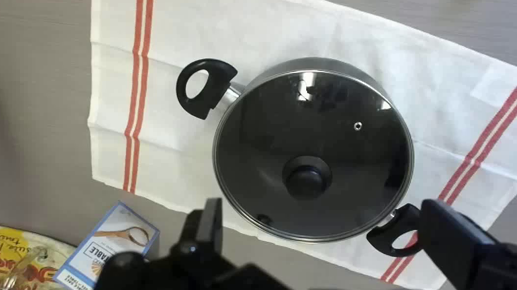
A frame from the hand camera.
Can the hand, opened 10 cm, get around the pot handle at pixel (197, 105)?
Yes.
